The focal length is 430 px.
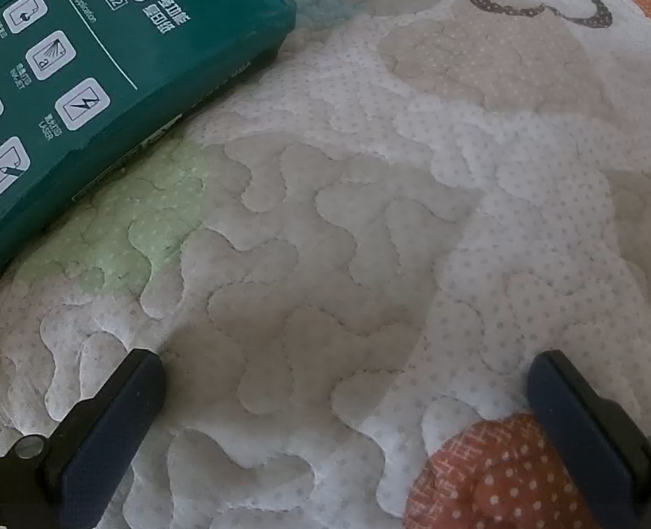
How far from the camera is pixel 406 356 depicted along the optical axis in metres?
0.110

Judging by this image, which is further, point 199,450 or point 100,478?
point 199,450

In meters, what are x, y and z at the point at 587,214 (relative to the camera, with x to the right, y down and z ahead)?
(0.090, -0.016, 0.128)

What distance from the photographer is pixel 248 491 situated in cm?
9.3

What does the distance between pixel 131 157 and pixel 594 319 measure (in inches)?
7.03

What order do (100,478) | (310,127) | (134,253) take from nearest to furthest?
(100,478) < (134,253) < (310,127)

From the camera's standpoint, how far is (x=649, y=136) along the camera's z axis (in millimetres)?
145

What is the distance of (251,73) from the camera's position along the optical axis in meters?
0.188

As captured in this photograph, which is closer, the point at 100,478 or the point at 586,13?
the point at 100,478

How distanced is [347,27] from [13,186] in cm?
18.0

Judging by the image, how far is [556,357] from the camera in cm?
9.4

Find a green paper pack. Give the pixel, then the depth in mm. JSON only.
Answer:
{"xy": [72, 73], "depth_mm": 142}

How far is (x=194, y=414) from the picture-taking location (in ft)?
0.344

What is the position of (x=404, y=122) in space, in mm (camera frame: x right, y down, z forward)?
(30, -54, 157)

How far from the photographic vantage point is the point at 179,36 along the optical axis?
156mm

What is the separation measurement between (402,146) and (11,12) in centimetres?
19.3

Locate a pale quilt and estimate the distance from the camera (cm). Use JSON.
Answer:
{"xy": [353, 248], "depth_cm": 12.9}

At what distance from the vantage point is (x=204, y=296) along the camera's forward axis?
0.124 metres

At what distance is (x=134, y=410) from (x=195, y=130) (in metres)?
0.116
